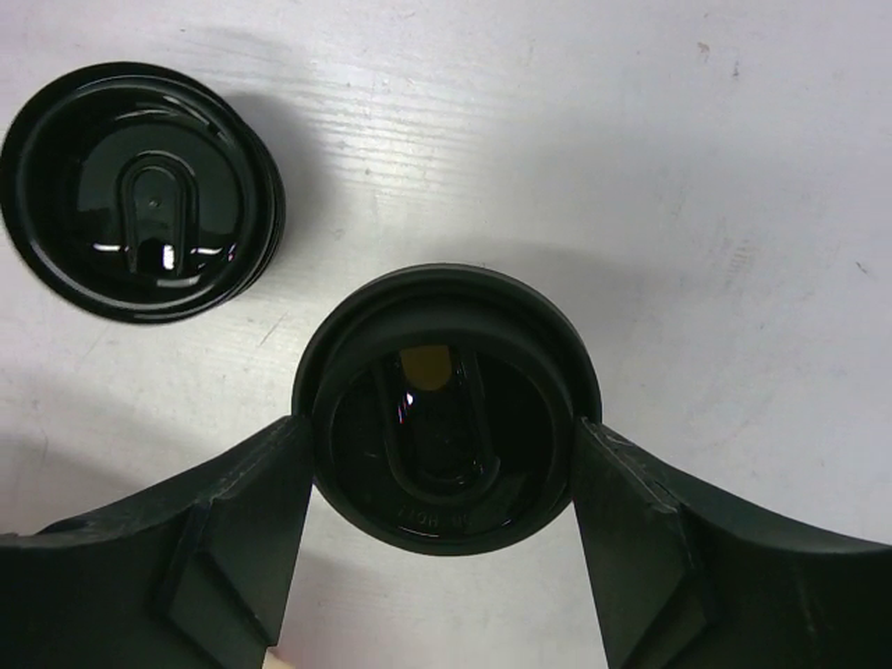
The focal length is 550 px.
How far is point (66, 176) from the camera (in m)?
0.195
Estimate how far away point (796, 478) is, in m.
0.274
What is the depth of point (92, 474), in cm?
29.5
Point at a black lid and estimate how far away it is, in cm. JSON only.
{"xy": [144, 201], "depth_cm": 20.4}
